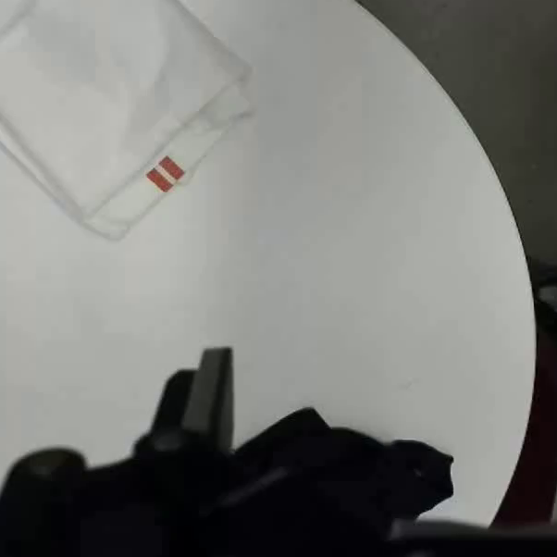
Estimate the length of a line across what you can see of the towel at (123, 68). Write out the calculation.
Physical size: about 18.3 cm
Endpoints: (25, 168), (185, 7)
Size in pixels = sqrt((185 - 25)^2 + (168 - 7)^2) = 227 px
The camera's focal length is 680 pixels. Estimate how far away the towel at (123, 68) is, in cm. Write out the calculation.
Distance = focal length * physical size / size in pixels = 680 * 18.3 / 227 = 54.8 cm
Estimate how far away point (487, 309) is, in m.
0.636
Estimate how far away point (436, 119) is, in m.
0.568
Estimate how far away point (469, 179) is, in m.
0.589
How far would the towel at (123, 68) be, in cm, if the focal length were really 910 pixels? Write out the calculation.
Distance = focal length * physical size / size in pixels = 910 * 18.3 / 227 = 73.4 cm
